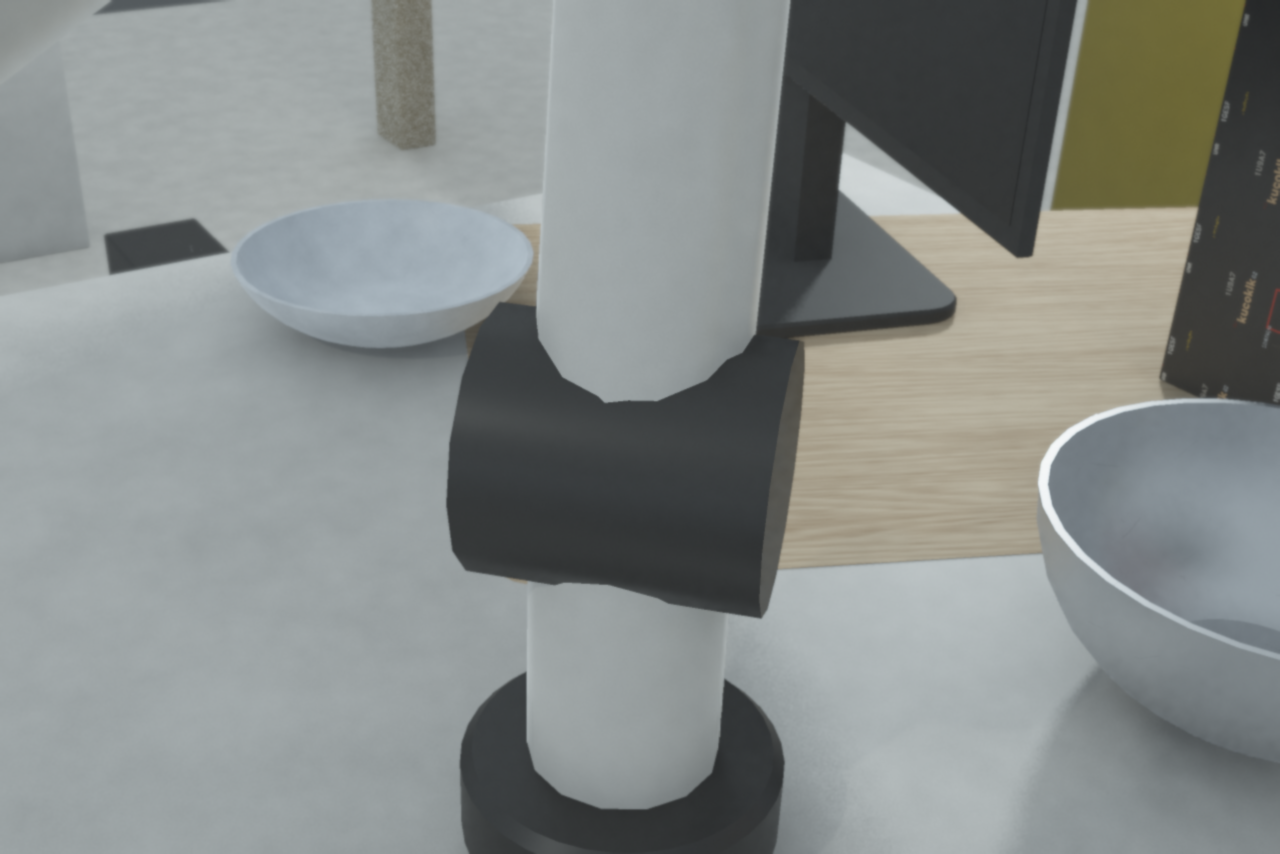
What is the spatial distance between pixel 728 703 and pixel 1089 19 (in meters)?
2.655

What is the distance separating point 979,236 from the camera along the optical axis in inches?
39.50

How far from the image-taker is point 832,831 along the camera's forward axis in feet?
1.707

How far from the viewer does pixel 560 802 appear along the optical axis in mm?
478

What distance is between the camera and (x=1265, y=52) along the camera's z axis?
72.7 centimetres

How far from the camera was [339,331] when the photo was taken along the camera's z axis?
78.4 centimetres

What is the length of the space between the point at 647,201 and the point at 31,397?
48.6cm

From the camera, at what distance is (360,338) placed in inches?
31.10

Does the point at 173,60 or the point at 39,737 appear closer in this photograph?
the point at 39,737

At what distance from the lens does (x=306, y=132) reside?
155.14 inches

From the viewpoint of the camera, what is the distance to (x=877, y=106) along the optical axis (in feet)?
2.520

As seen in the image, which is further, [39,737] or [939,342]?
[939,342]

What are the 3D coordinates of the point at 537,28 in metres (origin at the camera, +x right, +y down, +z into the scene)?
(-0.332, -1.291, 4.923)

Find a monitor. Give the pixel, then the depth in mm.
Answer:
(932,117), 712 mm

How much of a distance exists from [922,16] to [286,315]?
0.351m

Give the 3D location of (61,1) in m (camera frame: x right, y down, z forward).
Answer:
(-0.062, -0.045, 0.162)

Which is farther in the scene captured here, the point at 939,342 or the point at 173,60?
the point at 173,60

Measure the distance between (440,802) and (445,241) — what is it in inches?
17.85
